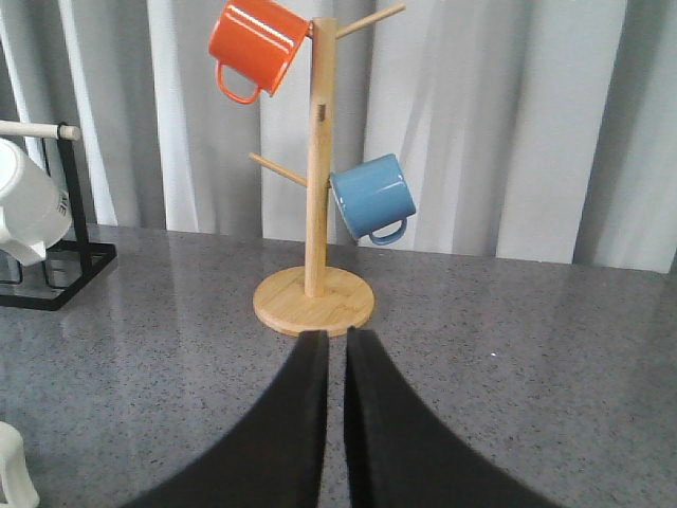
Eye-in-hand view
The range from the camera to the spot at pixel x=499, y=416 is 42.8 centimetres.
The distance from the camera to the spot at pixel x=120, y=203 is 73.1 centimetres.
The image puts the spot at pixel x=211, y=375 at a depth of 46.1 centimetres.
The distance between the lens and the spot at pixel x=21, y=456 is 29.4 centimetres.
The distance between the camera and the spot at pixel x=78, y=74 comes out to 64.8 centimetres.
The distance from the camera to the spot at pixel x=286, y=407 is 8.1 centimetres.
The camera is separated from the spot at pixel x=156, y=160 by 71.4 centimetres.
